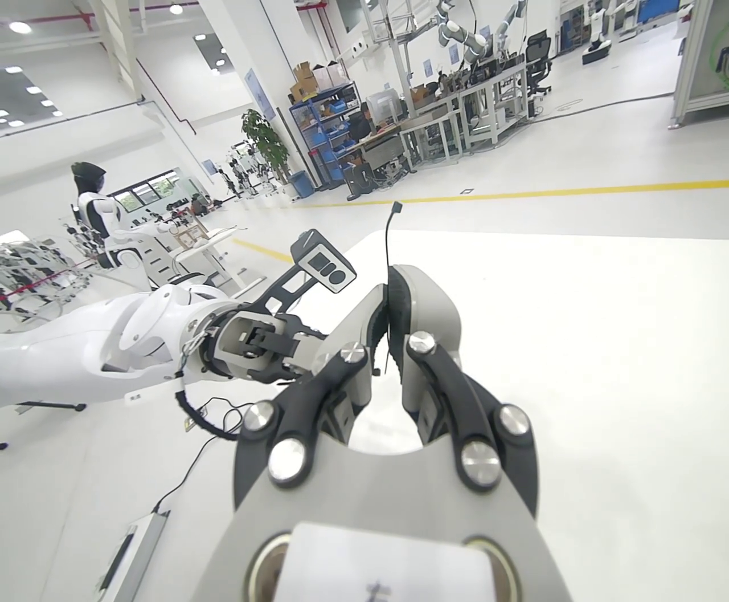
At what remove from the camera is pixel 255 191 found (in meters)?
5.825

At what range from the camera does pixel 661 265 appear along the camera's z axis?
0.403 m

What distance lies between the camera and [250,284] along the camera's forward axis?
2.653 metres

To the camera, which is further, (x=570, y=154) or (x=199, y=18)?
(x=199, y=18)

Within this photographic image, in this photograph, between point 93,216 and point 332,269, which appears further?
point 93,216

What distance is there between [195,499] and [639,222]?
2.638 m

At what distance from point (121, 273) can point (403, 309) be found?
3144mm

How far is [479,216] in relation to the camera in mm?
2175

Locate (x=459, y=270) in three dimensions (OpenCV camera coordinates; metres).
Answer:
(0.167, -0.026, 0.581)

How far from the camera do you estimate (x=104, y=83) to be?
5.069m

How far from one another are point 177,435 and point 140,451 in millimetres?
237

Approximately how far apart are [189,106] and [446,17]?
224.00 inches

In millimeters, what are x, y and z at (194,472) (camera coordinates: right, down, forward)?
(-910, 902, 1205)

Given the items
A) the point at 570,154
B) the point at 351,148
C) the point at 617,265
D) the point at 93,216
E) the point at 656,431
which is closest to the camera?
the point at 656,431

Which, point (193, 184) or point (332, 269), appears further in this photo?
point (193, 184)

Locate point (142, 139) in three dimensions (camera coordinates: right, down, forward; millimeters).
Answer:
(-5160, -2995, 5366)

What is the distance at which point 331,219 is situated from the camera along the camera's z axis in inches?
139.07

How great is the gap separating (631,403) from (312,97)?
4.945m

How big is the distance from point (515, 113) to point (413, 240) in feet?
13.179

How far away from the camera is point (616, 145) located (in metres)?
2.266

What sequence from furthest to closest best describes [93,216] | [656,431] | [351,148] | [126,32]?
1. [126,32]
2. [351,148]
3. [93,216]
4. [656,431]

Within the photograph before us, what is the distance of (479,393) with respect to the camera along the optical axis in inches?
2.97

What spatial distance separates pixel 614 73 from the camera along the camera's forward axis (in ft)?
12.780
